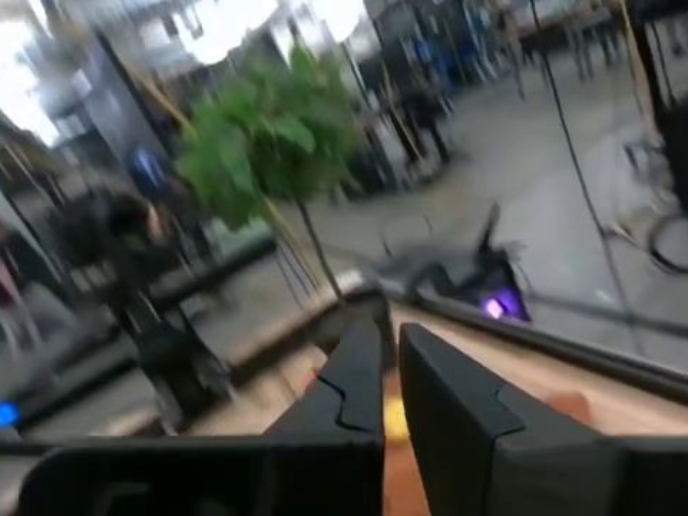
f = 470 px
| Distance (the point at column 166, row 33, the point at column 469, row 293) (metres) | 3.45 |
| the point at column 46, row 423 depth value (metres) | 0.91 |
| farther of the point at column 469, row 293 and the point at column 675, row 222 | point at column 675, row 222 |
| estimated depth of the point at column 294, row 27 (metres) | 3.84 |
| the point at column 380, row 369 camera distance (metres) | 0.08 |
